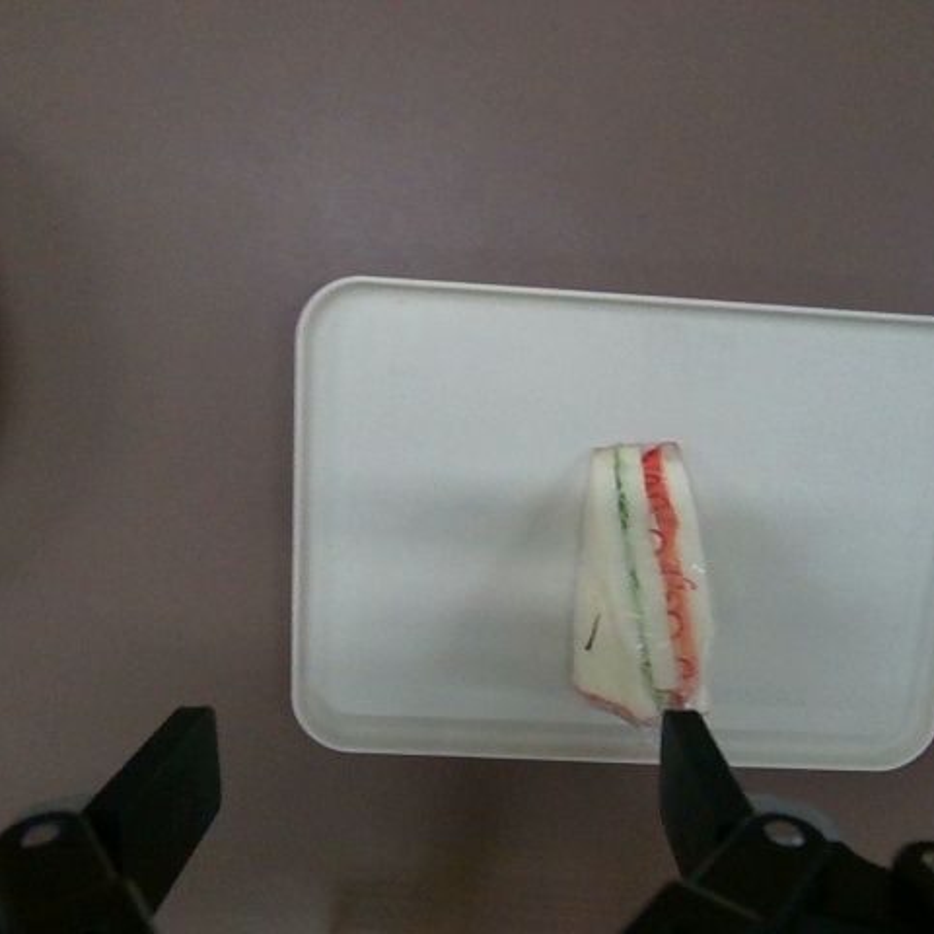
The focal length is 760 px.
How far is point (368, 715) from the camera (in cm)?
43.9
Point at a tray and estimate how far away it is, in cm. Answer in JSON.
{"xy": [438, 489], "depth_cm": 41.7}
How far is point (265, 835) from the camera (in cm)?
45.3
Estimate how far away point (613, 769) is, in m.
0.454
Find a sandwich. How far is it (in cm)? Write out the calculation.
Position in the image: (645, 584)
Opposite edges: (636, 722), (651, 446)
Span in pixels = √((651 - 636)² + (722 - 446)²) = 276 px
True span ≈ 14.5 cm
Distance = focal length · true span / span in pixels = 760 · 14.5 / 276 = 39.9 cm
